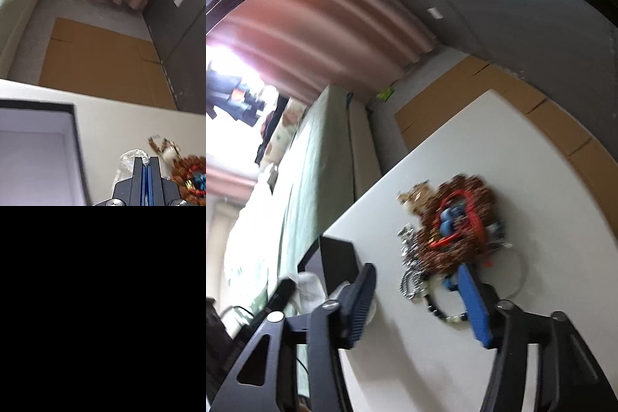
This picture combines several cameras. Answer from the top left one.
Kindly provide the distance between the open box near (21,165) and pixel (121,121). Measure in m.
0.144 m
Tell me which of the open box near (21,165) and pixel (132,188) is more distant from the lens.
The open box near (21,165)
What's the front-to-back distance from pixel (121,121) to pixel (188,45), relative to the camera? Measure in m.
0.707 m
what depth is pixel (141,53) at
Measure in m.
1.224 m
What distance is pixel (155,142) from the camera at? Measure in m.
0.277 m
Is pixel (81,22) out past 3 m from the camera?
No
Is the gap between the camera and pixel (69,4) smaller than 0.57 m?
No
Give an estimate of the distance between pixel (188,45) and pixel (132,188). Measure in m.
1.049 m
